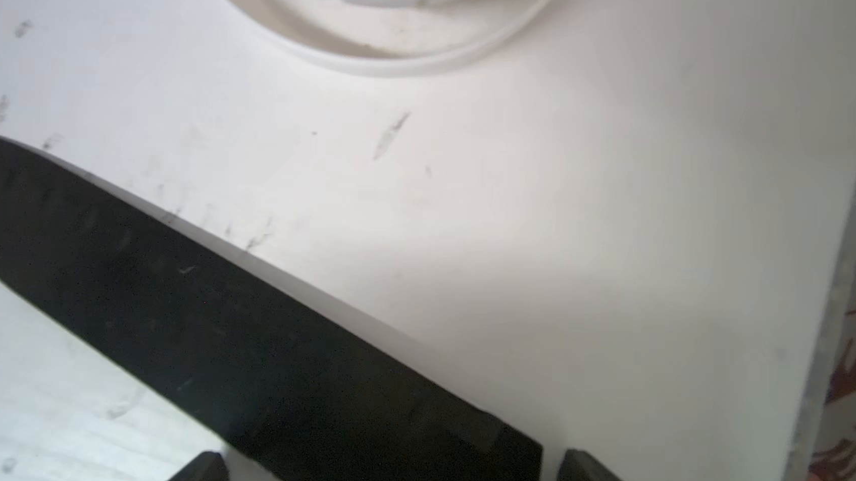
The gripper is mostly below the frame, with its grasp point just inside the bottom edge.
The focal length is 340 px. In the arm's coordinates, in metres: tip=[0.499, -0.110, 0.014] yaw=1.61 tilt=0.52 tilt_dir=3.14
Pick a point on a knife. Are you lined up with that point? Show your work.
Knife: at (219, 319)
Where the gripper would land: (390, 472)
Offset right in the image: about -0.049 m
Offset up in the image: about 0.040 m
Image right, in the arm's axes = (cos(yaw), sin(yaw)) = (cos(1.61), sin(1.61)) = (-0.039, 0.999)
Image up, in the arm's axes = (-sin(yaw), cos(yaw)) = (-0.999, -0.039)
Move = offset right * image right + offset up * image up = -0.049 * (-0.039, 0.999) + 0.040 * (-0.999, -0.039) = (-0.038, -0.051) m
New position = tip + move = (0.499, -0.110) + (-0.038, -0.051) = (0.461, -0.161) m
Length of the move = sqrt((-0.038)^2 + (-0.051)^2) = 0.064 m
Lined up (within 0.02 m)? 0.064 >= 0.02, so no
